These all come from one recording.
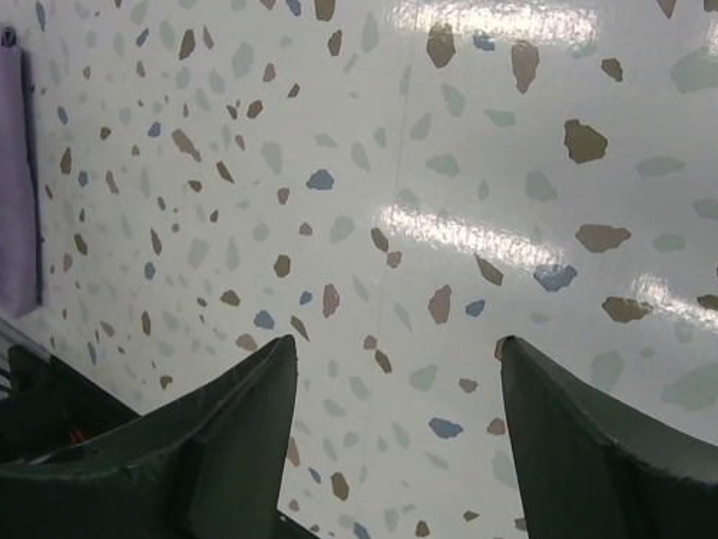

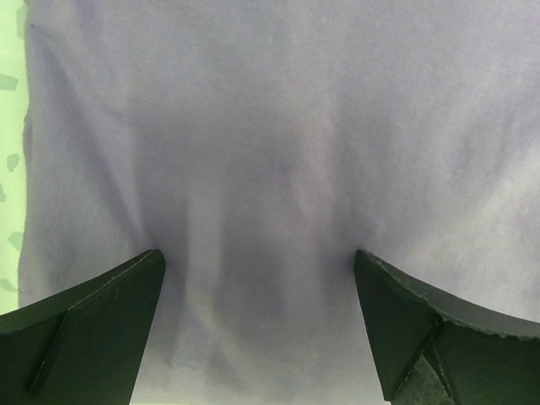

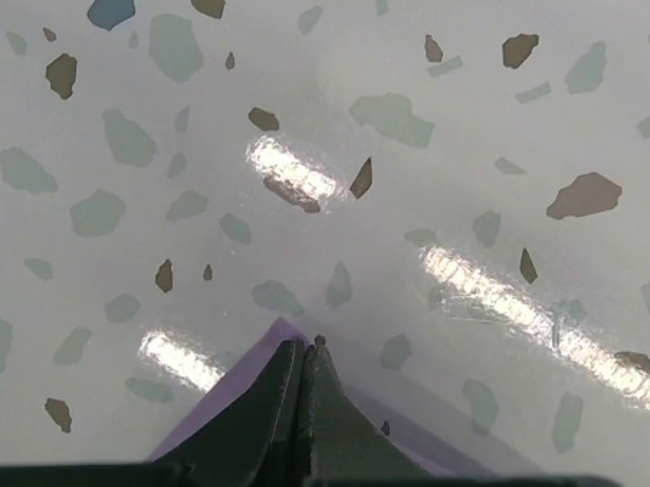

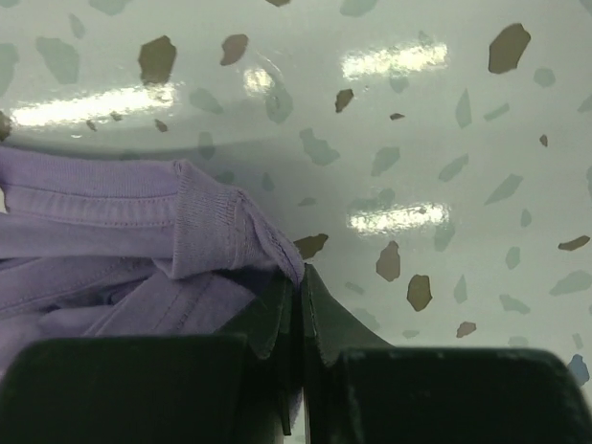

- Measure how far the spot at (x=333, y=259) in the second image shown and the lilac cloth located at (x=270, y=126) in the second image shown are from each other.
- 6.6cm.
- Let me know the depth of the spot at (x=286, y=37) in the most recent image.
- 14.9cm.
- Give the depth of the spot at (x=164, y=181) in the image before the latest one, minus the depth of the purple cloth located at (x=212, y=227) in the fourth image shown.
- 3.8cm.
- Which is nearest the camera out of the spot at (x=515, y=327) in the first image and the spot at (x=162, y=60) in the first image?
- The spot at (x=515, y=327) in the first image.
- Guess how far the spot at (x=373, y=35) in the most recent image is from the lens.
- 14.8cm.
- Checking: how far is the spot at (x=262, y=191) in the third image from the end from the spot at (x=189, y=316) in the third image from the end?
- 6.8cm.
